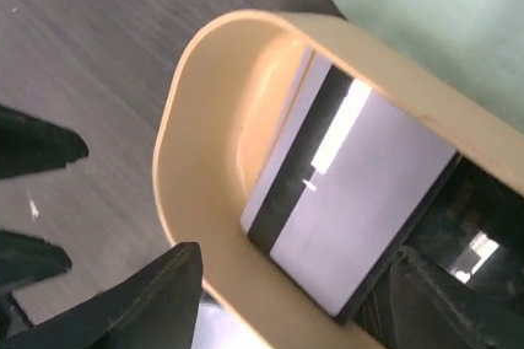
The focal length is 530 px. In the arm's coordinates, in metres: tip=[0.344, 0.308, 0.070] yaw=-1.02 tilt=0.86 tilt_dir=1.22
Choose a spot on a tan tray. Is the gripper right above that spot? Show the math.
Tan tray: at (238, 63)
Going straight down, the gripper lands at: (359, 223)
Error right in the image ~ -0.045 m
Error up in the image ~ 0.052 m
Image right, in the arm's axes = (cos(yaw), sin(yaw)) = (cos(-1.02), sin(-1.02)) = (0.523, -0.852)
Image up, in the arm's axes = (-sin(yaw), cos(yaw)) = (0.852, 0.523)
Move = error right * image right + error up * image up = -0.045 * (0.523, -0.852) + 0.052 * (0.852, 0.523) = (0.021, 0.066) m
Target = tip + move = (0.344, 0.308) + (0.021, 0.066) = (0.365, 0.374) m
Length of the move = sqrt(0.021**2 + 0.066**2) = 0.069 m
Lined up (within 0.02 m)? 0.069 >= 0.02, so no
